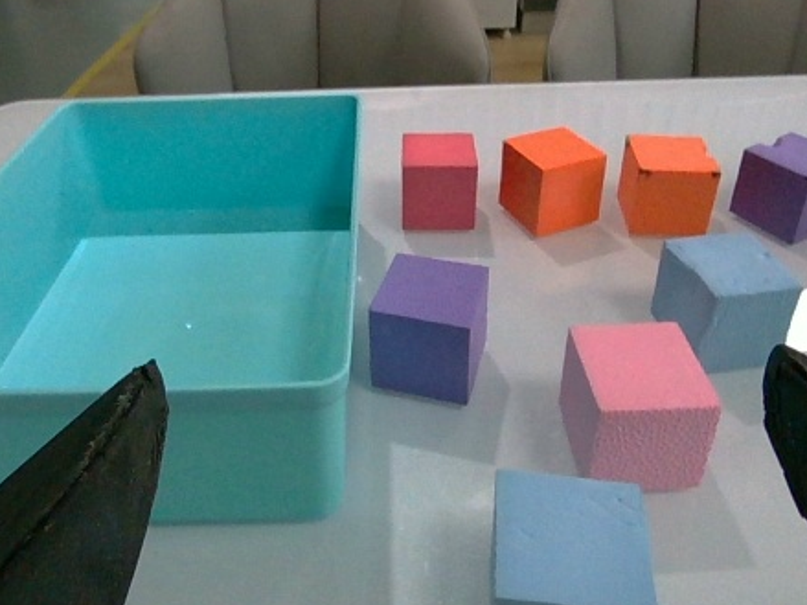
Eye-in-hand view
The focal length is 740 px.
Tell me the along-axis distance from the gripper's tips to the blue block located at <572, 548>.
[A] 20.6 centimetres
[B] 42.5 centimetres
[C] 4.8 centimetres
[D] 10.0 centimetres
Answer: [D]
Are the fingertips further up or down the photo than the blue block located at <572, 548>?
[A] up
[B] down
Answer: [A]
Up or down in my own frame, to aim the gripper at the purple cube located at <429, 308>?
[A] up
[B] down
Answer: [B]
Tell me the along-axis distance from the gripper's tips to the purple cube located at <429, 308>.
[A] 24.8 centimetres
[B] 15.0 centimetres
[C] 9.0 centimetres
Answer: [A]
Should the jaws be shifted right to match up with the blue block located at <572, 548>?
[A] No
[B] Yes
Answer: [B]
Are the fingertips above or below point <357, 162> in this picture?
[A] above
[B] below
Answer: [B]
